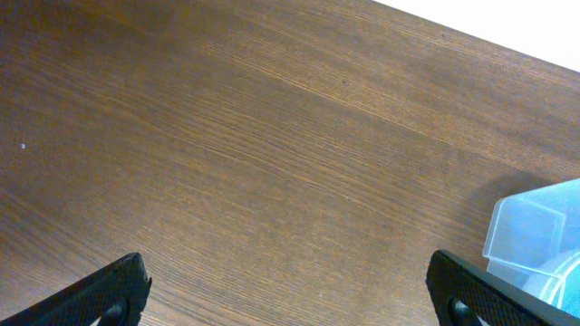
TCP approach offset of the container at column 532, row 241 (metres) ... 0.168
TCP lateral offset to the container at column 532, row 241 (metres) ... right 0.253
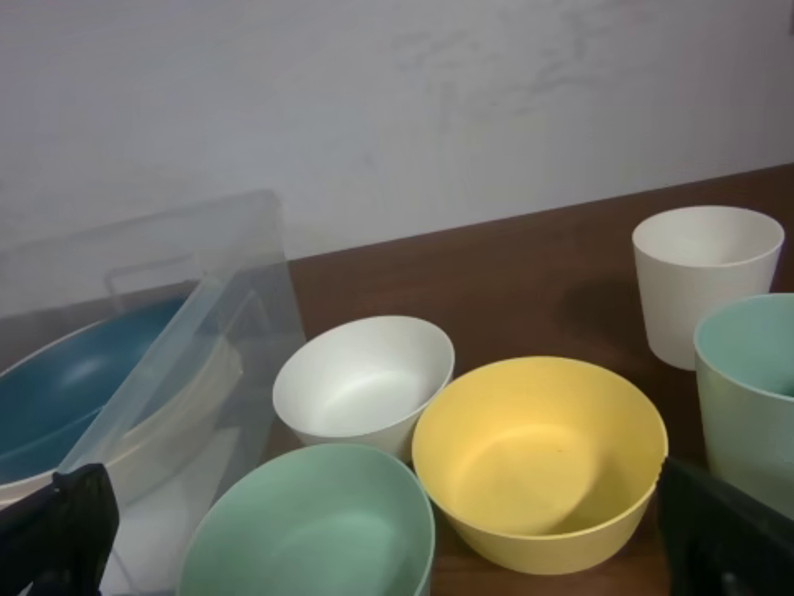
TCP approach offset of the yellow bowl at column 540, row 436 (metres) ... 0.183
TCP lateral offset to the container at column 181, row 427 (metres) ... left 0.102
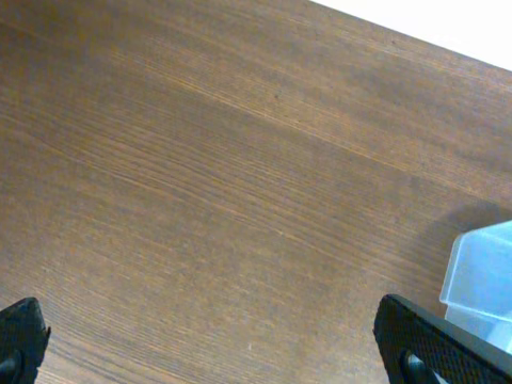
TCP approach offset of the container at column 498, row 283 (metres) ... 0.169
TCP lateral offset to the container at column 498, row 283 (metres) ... right 0.253
